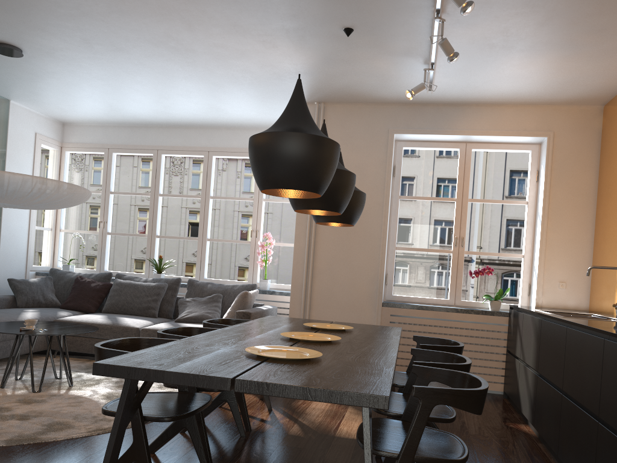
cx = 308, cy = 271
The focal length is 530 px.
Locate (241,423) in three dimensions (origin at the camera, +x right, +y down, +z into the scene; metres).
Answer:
(-0.42, 0.96, 3.35)

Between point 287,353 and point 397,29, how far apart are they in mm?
2500

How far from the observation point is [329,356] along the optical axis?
2.50 meters

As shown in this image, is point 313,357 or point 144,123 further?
point 144,123

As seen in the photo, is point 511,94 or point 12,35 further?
point 511,94

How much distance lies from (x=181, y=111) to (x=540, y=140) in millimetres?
3857

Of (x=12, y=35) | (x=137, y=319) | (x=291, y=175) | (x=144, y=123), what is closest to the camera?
(x=291, y=175)

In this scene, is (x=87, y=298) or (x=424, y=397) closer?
(x=424, y=397)

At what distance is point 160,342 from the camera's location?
275cm

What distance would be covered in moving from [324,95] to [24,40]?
263 cm

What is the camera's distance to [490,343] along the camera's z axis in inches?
201

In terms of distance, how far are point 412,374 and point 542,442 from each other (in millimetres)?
1329

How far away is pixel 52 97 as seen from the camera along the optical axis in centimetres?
594

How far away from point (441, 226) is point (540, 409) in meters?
52.6

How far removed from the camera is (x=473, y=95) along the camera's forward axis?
490cm

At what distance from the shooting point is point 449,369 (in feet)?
7.95

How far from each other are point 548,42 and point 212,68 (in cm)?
271

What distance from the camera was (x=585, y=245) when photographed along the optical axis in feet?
16.3

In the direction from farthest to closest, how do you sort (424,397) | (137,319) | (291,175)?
(137,319) → (291,175) → (424,397)

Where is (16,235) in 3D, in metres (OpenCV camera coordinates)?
(-3.50, -0.43, 6.39)

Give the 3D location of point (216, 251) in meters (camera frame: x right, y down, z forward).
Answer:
(-10.85, -2.42, 62.93)

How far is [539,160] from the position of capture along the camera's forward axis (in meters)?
5.28

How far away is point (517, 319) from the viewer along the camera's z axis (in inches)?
182
